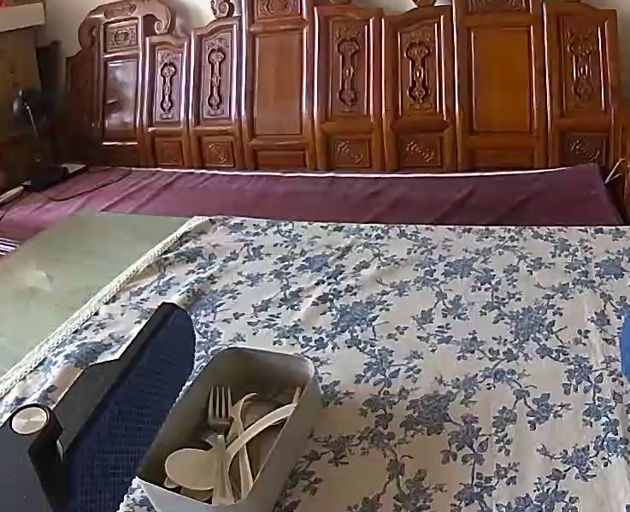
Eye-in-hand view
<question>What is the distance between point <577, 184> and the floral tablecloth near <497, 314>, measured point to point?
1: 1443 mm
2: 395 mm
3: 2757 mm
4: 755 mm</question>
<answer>4: 755 mm</answer>
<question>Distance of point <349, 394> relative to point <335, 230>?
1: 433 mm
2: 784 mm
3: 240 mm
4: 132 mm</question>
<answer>1: 433 mm</answer>
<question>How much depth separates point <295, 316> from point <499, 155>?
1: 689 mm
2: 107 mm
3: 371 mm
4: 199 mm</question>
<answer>1: 689 mm</answer>
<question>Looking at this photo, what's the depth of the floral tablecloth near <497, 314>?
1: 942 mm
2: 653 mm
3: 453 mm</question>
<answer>2: 653 mm</answer>
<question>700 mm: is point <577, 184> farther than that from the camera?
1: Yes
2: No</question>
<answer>1: Yes</answer>
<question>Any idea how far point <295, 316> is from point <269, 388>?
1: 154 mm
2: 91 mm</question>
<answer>1: 154 mm</answer>
